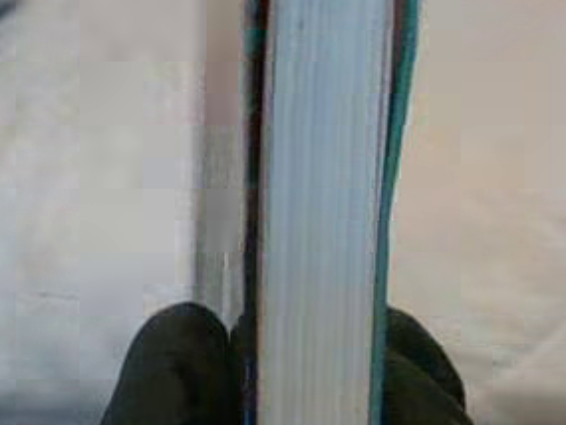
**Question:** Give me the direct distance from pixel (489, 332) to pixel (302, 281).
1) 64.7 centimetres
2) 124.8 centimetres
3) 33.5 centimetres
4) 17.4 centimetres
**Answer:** 3)

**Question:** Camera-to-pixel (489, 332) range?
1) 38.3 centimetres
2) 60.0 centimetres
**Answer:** 1)

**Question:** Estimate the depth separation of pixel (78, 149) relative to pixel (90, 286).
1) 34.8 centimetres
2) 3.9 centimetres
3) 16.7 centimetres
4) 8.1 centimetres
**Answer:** 4)

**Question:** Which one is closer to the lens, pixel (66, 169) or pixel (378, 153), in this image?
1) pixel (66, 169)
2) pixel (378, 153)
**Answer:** 2)

